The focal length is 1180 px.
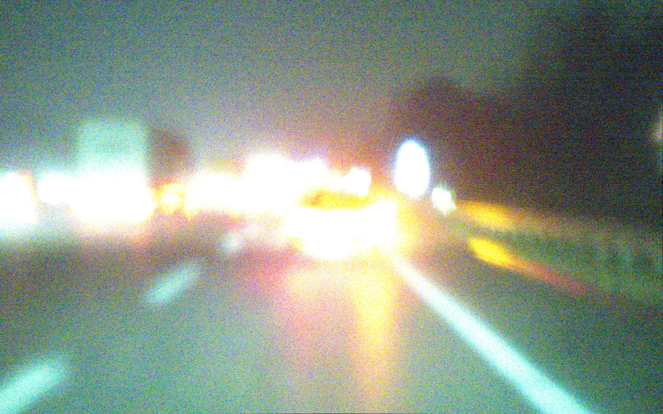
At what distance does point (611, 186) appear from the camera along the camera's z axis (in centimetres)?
1778

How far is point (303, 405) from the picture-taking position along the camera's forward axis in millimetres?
8197

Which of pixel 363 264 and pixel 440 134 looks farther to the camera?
pixel 440 134

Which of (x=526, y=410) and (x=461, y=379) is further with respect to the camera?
(x=461, y=379)

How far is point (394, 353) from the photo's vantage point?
10798 mm

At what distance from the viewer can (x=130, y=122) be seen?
146 feet

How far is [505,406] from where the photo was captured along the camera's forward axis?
27.5 feet

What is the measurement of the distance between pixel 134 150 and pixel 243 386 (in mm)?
36116

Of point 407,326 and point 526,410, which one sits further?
point 407,326

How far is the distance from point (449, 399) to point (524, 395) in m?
0.78

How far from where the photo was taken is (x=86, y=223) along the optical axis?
44.4 m

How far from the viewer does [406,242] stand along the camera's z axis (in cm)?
2030

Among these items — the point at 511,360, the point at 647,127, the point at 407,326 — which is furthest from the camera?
the point at 647,127

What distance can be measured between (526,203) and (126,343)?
31.3 metres

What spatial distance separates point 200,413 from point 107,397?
935 mm

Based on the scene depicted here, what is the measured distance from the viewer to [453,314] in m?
14.5

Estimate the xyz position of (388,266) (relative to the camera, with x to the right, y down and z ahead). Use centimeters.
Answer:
(103, 110, 2041)

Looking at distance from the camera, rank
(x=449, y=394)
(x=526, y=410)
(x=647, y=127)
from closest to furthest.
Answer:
(x=526, y=410), (x=449, y=394), (x=647, y=127)

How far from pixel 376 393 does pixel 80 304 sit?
7347mm

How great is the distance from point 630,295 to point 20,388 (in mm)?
11351

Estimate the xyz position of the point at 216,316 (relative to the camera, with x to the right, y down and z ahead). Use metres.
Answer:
(-1.31, 1.30, 13.69)

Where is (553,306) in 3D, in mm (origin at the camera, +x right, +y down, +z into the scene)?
(2868, 1320, 15125)

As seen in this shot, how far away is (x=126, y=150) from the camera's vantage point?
146ft
